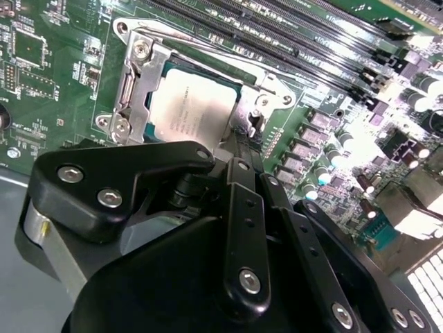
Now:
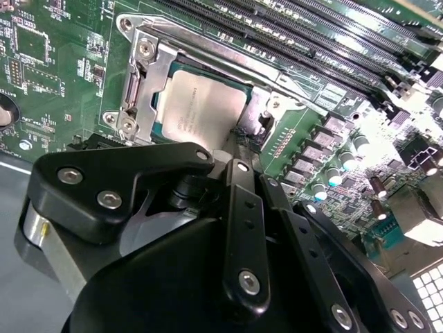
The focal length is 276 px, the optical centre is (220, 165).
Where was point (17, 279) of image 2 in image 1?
out of view
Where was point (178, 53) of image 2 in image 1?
[172, 53]
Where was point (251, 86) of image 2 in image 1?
[240, 85]
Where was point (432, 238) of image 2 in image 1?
[422, 230]
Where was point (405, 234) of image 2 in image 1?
[395, 227]
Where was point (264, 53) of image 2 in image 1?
[252, 53]
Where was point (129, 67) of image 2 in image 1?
[124, 68]
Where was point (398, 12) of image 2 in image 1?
[369, 8]
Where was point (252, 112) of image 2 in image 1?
[243, 111]
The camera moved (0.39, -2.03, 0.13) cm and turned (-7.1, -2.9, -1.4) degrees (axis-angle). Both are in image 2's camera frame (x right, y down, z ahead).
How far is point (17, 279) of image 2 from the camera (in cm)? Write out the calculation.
Match in image 1: out of view, so can't triangulate
Depth by eye ≈ 26.7 cm
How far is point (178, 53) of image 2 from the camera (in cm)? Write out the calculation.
Match in image 1: (172, 53)
Lens distortion: small
Without the rotation = (172, 53) rotated by (7.1, 2.9, 1.4) degrees = (187, 11)
Shift in y = 11 - 53 = -42 px
Pixels from centre = 11 - 165 = -154 px
Depth = (focal length × move down - pixels from centre × move ahead) / shift = (276 × (-2.03) - (-154) × 0.13) / (-42) = (-560.28 - (-20.02)) / (-42) = -540.26 / (-42) = 12.9 cm
